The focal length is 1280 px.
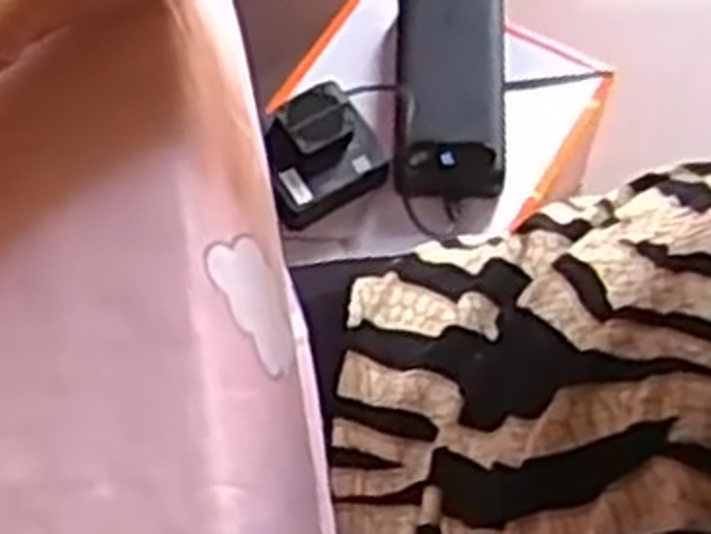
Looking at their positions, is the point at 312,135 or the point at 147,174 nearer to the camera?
the point at 147,174

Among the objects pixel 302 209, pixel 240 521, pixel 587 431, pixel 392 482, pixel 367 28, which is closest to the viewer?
pixel 240 521

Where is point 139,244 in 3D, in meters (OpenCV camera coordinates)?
(-0.067, -0.007, 0.394)

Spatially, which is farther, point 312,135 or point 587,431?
point 312,135

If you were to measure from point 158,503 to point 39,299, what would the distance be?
7.5cm

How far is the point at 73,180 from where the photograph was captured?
39.9cm

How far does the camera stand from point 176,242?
0.40m

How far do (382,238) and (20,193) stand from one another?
0.46 m

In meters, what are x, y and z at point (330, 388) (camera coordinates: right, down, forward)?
(-0.010, 0.048, 0.504)

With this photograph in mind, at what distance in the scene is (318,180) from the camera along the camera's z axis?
2.658ft

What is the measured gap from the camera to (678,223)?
0.44 m

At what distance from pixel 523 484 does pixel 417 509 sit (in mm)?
82

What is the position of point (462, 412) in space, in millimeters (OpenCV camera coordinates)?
(39, 52, 469)

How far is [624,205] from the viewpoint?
1.641 feet

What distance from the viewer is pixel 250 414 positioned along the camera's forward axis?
14.77 inches

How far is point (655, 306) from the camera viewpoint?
15.67 inches

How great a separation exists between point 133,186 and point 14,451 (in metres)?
0.09

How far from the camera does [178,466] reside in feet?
1.18

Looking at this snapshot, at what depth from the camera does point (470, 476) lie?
0.44 metres

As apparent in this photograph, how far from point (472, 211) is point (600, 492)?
18.29 inches

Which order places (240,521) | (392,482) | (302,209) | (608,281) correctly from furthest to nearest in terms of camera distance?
(302,209) → (392,482) → (608,281) → (240,521)

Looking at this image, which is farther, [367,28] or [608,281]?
[367,28]

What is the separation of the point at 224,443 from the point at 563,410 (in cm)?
10.6
